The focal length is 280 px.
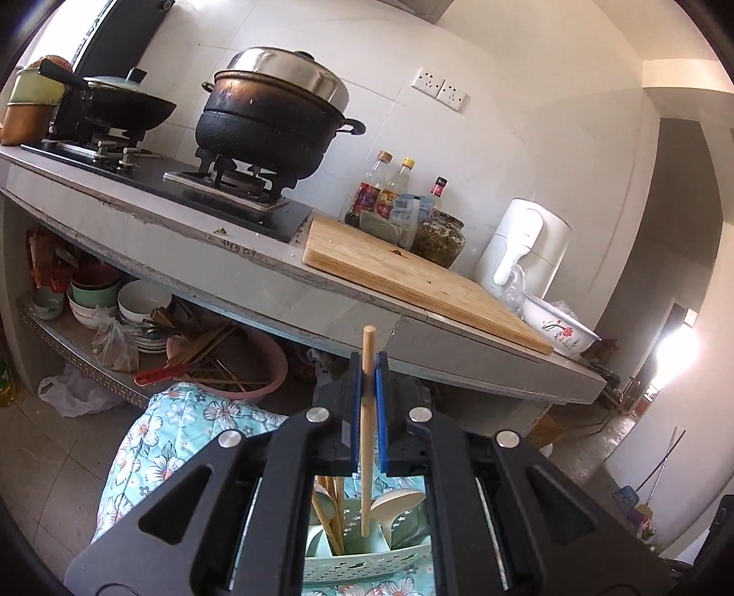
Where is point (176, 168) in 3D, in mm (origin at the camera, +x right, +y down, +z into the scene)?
(-458, -293, 509)

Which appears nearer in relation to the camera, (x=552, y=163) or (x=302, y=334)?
(x=302, y=334)

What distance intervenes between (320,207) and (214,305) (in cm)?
58.5

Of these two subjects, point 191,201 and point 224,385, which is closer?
point 191,201

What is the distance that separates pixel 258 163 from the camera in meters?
0.415

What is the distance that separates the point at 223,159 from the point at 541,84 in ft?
3.713

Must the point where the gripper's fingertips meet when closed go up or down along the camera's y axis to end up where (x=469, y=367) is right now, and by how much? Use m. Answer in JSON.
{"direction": "down", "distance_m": 0.073}

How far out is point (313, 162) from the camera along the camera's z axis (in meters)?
0.487

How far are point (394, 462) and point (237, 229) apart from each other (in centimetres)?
31.7

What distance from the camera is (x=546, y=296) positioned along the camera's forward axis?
3.453 feet

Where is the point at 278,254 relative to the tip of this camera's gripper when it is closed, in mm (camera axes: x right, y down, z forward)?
(-98, -75, 165)

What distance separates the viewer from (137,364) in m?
0.460

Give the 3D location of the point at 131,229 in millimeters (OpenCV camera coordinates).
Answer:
(-279, -73, 238)

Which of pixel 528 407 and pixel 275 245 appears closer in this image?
pixel 275 245

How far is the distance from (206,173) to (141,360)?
1.459 feet

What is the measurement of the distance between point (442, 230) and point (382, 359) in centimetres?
59.9

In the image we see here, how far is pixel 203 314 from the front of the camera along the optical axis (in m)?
0.622

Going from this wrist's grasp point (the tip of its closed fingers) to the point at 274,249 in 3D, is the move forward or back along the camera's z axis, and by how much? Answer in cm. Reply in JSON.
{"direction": "forward", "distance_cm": 17.1}

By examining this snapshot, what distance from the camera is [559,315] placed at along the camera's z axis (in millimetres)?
449

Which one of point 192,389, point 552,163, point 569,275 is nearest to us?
point 192,389

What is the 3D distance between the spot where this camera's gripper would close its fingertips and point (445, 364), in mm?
260

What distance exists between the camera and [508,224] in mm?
717

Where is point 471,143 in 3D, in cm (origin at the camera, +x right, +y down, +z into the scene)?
(33.5, -48.4, 78.8)

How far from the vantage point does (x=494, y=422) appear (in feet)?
1.802

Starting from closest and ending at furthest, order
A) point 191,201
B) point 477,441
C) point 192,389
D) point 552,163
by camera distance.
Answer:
point 477,441, point 191,201, point 192,389, point 552,163

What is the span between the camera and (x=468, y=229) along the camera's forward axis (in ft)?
2.929

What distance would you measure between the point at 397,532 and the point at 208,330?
0.568 metres
